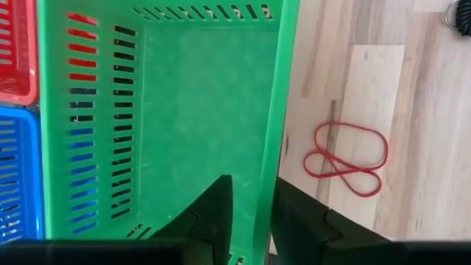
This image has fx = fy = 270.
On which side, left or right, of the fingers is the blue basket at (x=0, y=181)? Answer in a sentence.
With the gripper as reference, the blue basket sits to the left.
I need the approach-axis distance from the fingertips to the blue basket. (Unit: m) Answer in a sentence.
The along-axis distance from the fingertips to the blue basket works out to 0.094 meters.
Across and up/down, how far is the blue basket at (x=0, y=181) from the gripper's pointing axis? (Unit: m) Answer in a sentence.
Aligning the claw with the blue basket at (x=0, y=181) in the end effector's frame takes 0.193 meters to the left and 0.047 meters down.
